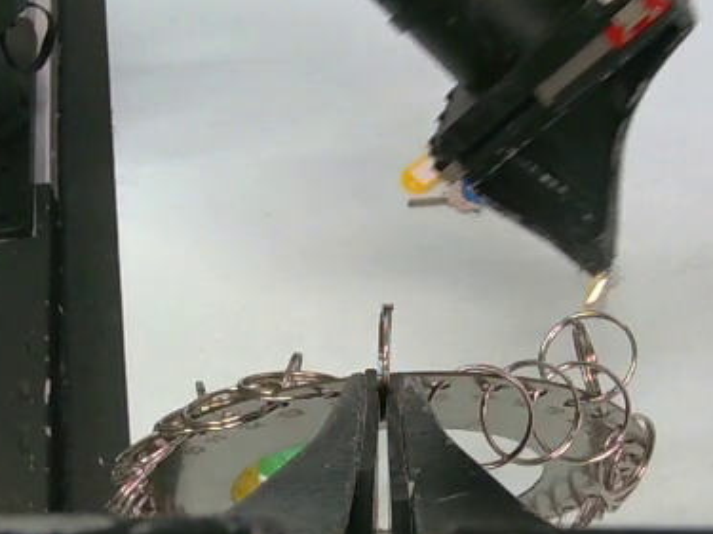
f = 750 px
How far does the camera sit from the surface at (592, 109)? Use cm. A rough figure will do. About 27 cm.
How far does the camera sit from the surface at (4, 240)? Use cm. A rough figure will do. About 48 cm.
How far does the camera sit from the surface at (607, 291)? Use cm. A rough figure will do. About 49 cm.
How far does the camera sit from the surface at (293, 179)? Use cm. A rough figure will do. About 53 cm.
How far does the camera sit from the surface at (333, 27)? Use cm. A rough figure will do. About 62 cm.
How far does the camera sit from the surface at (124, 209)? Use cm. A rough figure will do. About 51 cm.
